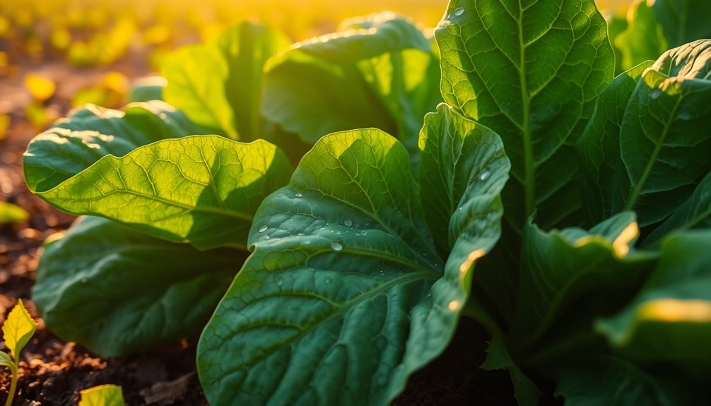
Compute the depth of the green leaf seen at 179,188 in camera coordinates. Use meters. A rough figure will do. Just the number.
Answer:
0.66
